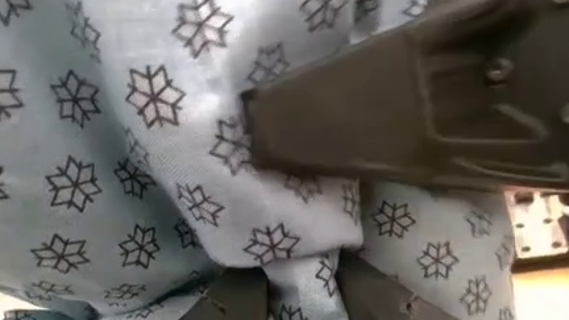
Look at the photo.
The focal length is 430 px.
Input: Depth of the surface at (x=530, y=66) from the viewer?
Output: 92 millimetres
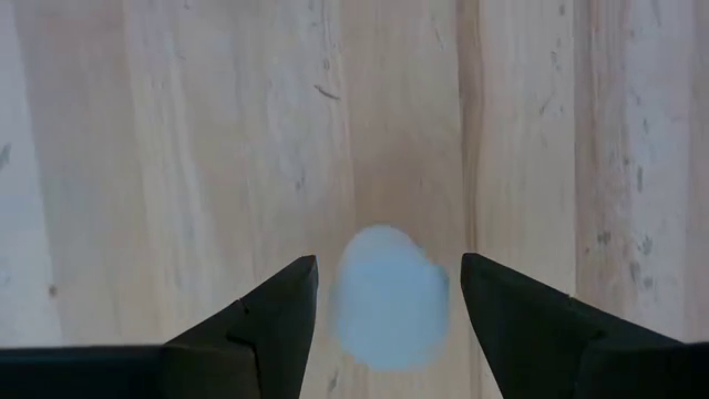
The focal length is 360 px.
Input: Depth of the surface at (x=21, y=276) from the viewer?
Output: 162 millimetres
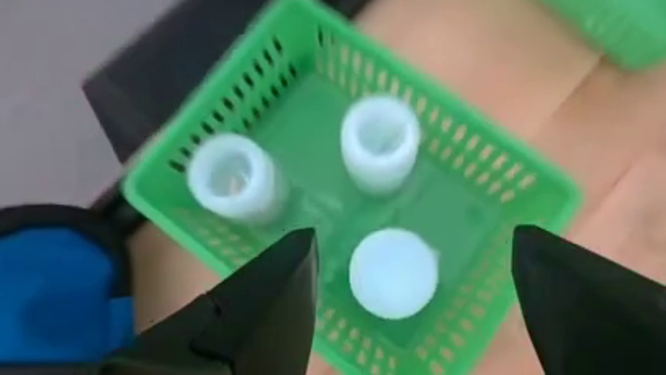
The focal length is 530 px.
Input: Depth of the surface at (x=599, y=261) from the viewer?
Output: 84 millimetres
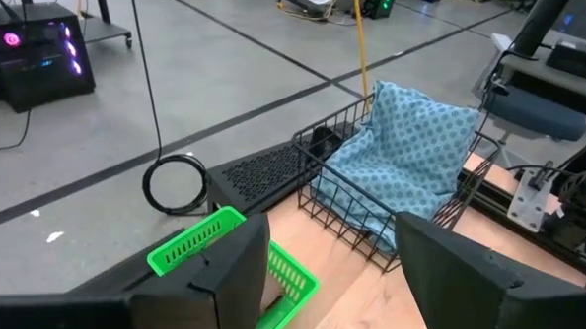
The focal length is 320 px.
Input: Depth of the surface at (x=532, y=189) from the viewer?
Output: 573 millimetres
